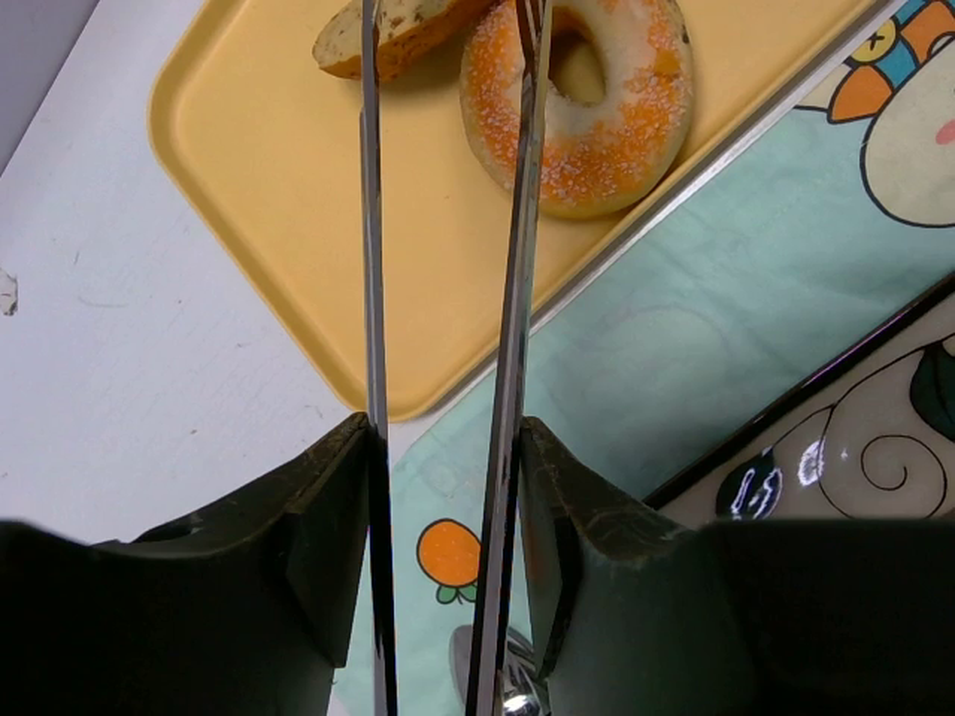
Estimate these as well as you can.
An arrow in the image starts at the doughnut near (612, 148) and ends at the small slice near (415, 26). Ignoring vertical movement, which way does it point, right or left?
left
In the camera's view, should the gripper head left or right to get from the doughnut near (612, 148) to the small slice near (415, 26)?
left
When handing tools across in bottom-to-top image order, which of the doughnut near (612, 148) or the small slice near (415, 26) passes over last?
the small slice
